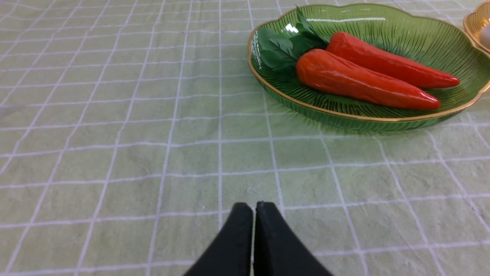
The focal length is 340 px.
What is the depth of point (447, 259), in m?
0.231
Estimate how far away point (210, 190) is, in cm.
27.9
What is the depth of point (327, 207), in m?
0.264
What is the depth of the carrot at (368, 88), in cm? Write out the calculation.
True size ≈ 13.1 cm
Opposite edges: (297, 60), (421, 109)
Size in the image = √((421 - 297)² + (109 - 60)²) = 133 px
Distance = focal length × true size / size in the image = 340 × 13.1 / 133 = 33.5 cm
